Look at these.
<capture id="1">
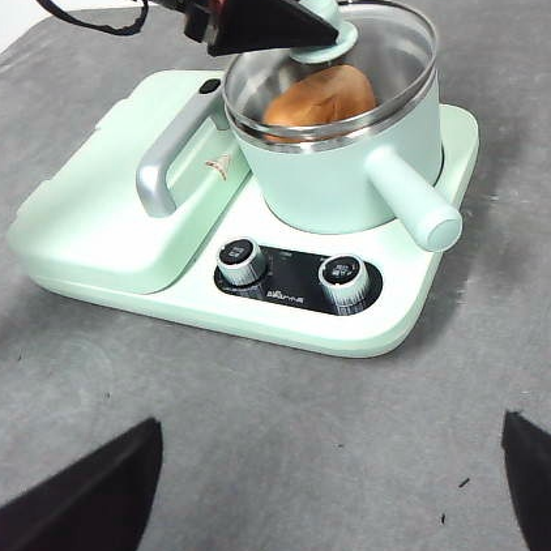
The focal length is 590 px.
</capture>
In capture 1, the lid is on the right.
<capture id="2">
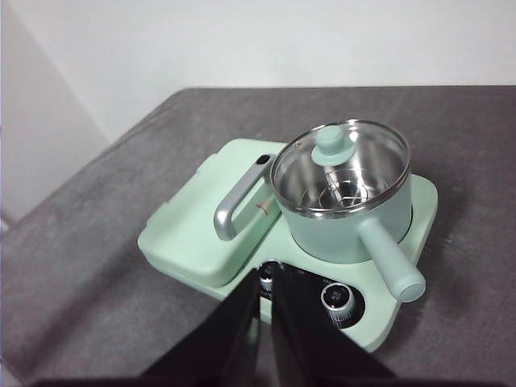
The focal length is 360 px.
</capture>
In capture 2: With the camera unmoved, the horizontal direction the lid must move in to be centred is left.
